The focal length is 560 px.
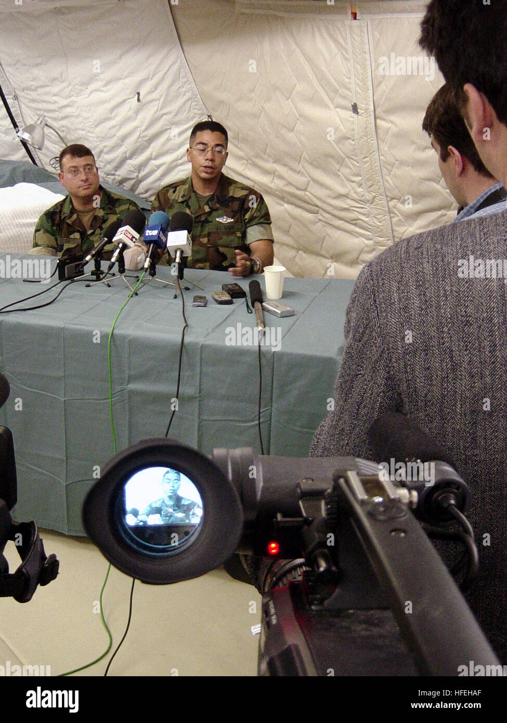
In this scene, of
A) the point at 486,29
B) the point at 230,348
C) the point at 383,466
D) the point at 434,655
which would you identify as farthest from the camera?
the point at 230,348

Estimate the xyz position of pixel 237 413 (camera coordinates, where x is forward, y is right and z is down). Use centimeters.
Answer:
(145, -4, 13)

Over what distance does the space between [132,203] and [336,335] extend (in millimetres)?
1653

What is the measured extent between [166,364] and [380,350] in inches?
36.9

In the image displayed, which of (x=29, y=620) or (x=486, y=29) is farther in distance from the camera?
(x=29, y=620)

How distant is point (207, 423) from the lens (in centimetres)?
148

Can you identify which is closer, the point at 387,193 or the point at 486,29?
the point at 486,29

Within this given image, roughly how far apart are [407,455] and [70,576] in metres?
1.44

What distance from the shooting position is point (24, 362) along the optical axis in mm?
1543

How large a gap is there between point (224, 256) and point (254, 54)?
1.12 m

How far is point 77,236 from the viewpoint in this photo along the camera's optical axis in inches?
102

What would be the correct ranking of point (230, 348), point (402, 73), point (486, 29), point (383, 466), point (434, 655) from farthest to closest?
point (402, 73)
point (230, 348)
point (486, 29)
point (383, 466)
point (434, 655)

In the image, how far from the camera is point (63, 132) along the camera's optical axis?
392 centimetres

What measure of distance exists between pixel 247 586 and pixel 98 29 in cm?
330

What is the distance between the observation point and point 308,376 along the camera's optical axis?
1383 mm

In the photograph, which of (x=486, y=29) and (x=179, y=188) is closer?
(x=486, y=29)

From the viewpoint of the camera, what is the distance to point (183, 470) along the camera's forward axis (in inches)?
13.9

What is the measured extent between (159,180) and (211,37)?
36.3 inches

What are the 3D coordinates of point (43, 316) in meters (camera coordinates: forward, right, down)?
(1.53, -0.57, -0.12)

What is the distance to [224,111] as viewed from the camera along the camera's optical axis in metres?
3.21

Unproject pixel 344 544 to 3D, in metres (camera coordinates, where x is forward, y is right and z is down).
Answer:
(0.36, 0.06, 0.12)

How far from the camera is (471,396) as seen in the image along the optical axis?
557 millimetres

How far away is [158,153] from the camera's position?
355 centimetres
